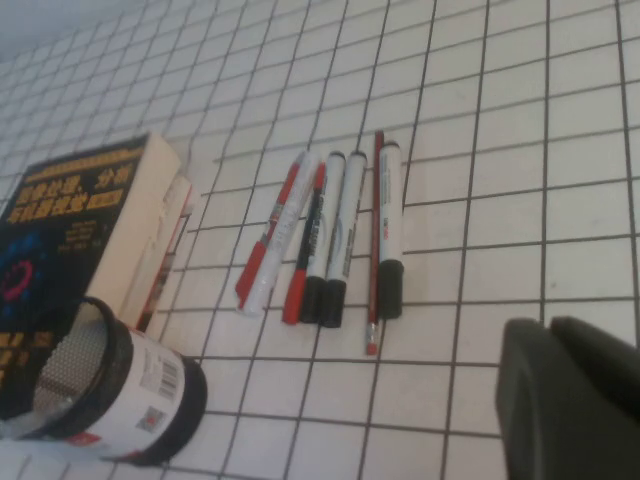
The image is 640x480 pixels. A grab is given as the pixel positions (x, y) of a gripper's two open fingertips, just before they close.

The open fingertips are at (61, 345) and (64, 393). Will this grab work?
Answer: No

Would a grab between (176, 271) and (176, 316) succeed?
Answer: No

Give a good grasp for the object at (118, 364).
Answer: [[101, 344], [109, 297]]

